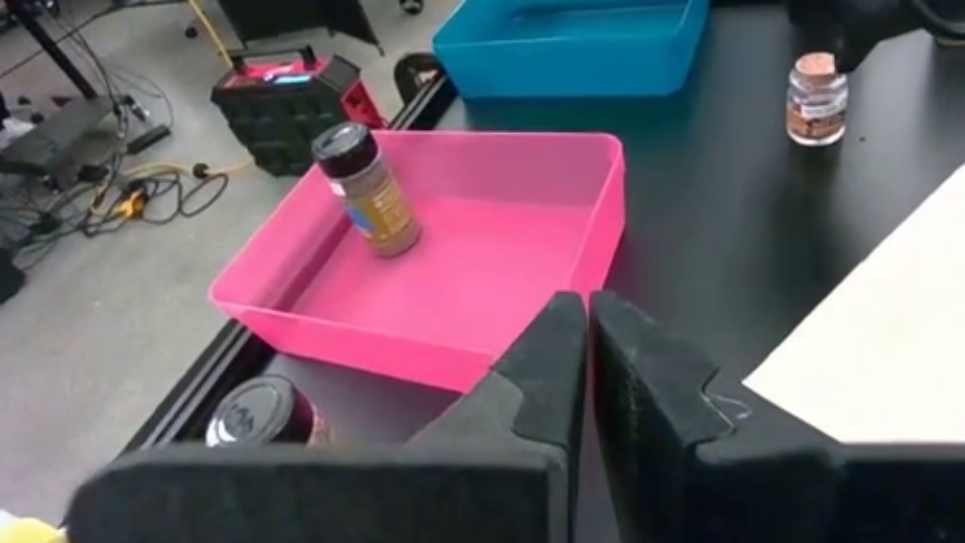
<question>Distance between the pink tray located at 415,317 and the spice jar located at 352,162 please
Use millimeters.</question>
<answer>119 millimeters</answer>
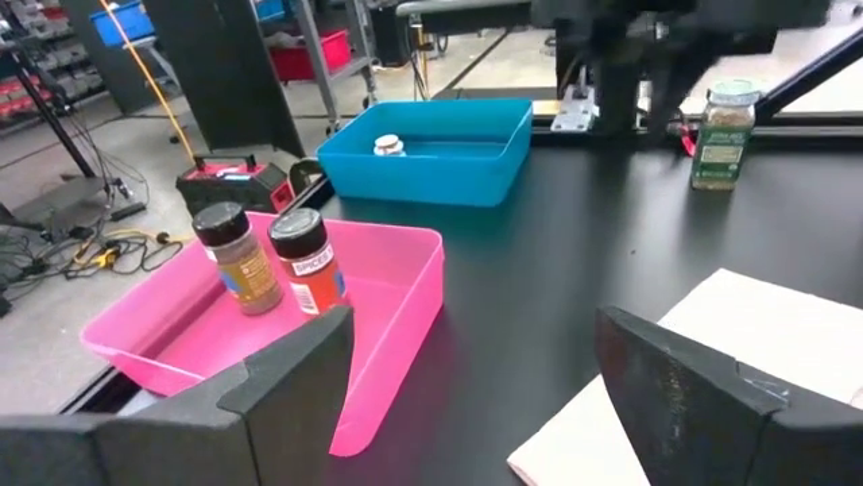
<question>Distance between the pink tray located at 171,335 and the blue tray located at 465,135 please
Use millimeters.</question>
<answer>456 millimeters</answer>
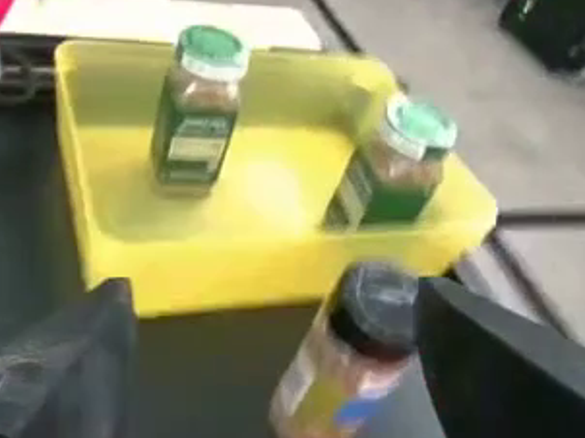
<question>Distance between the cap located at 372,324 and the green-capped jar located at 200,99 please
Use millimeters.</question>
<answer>182 millimeters</answer>
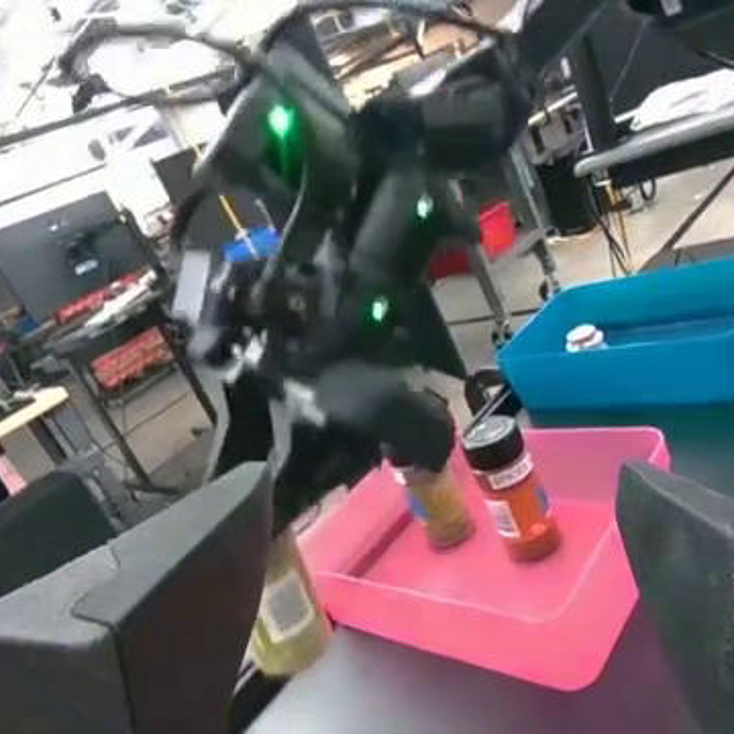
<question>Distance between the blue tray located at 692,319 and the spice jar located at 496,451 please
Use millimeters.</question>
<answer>383 millimeters</answer>
